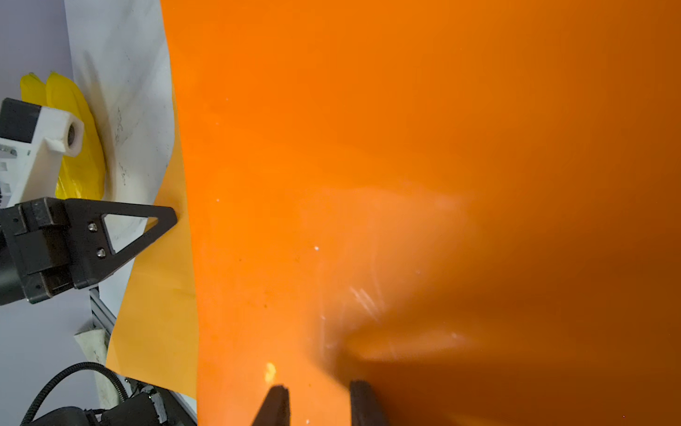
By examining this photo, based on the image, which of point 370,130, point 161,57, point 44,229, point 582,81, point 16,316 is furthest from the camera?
point 16,316

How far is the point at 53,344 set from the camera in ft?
1.76

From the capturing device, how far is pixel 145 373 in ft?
0.96

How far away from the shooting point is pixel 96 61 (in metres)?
0.39

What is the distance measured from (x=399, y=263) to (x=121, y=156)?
425 millimetres

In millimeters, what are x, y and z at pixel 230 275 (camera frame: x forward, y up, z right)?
(125, -24, -45)

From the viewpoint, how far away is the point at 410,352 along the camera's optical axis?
90 millimetres

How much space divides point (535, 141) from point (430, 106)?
0.070 feet

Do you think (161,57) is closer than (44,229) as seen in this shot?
No

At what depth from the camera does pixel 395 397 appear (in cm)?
9.3

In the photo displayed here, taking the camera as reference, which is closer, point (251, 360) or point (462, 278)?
point (462, 278)

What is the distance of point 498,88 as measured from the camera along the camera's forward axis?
0.06 m

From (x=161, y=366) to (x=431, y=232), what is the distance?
1.039 feet

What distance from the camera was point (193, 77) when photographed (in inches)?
4.61

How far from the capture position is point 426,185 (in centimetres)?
7.6

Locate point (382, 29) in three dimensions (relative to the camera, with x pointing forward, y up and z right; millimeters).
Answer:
(74, 39, 9)

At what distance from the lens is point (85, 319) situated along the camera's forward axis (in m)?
0.57

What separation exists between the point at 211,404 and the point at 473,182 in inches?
5.88

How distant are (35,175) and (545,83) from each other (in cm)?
32.3

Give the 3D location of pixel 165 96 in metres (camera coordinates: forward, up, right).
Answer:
(0.294, 0.105, -0.169)

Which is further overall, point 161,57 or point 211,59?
point 161,57

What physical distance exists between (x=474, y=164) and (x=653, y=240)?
1.21 inches

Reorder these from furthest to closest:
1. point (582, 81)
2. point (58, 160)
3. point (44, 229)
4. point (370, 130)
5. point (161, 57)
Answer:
point (161, 57)
point (58, 160)
point (44, 229)
point (370, 130)
point (582, 81)
